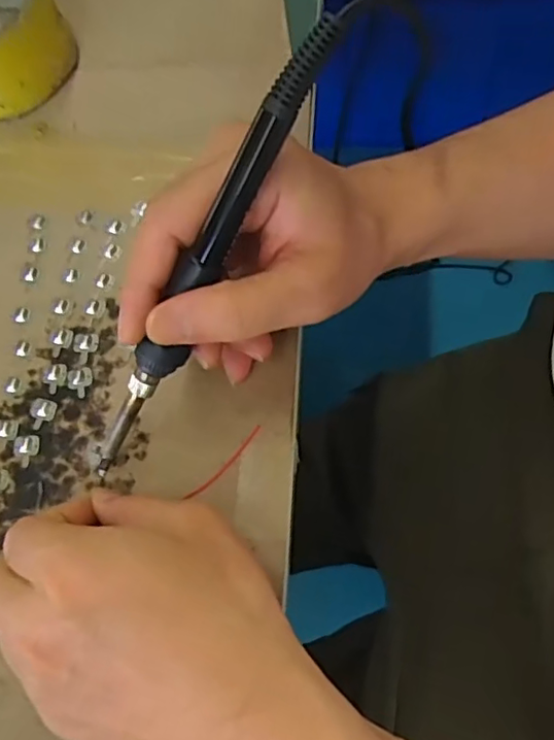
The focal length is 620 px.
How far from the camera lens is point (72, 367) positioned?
31.3cm

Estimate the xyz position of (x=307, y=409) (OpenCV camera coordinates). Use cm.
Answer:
(2.9, 3.9, 59.9)

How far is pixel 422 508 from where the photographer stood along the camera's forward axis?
1.499 feet

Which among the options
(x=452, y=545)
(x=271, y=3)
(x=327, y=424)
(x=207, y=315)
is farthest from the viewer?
(x=327, y=424)

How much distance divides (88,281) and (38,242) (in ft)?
0.124

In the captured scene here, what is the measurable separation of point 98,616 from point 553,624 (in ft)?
0.970

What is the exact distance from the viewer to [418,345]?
1.901 ft

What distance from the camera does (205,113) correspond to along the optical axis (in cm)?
35.4

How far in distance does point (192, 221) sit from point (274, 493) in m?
0.127

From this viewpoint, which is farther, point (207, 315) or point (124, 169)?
point (124, 169)

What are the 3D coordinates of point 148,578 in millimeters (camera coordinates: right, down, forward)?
(-44, 72, 207)

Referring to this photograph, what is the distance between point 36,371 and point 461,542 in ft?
0.986

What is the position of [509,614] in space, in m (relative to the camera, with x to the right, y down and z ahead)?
(0.149, 0.158, 0.388)

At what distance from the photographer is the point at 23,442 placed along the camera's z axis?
0.990 ft

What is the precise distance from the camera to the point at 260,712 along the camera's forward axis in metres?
0.194

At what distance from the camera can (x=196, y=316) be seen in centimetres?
23.2

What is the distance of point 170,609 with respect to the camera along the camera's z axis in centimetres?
20.4

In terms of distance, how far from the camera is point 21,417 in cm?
30.6

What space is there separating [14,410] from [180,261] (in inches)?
5.09

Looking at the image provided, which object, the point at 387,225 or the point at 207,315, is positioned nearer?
the point at 207,315

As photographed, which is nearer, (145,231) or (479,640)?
(145,231)

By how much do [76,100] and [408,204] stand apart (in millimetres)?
213

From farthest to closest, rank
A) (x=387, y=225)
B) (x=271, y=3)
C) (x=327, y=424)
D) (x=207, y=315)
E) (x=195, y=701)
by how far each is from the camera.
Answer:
(x=327, y=424) → (x=271, y=3) → (x=387, y=225) → (x=207, y=315) → (x=195, y=701)
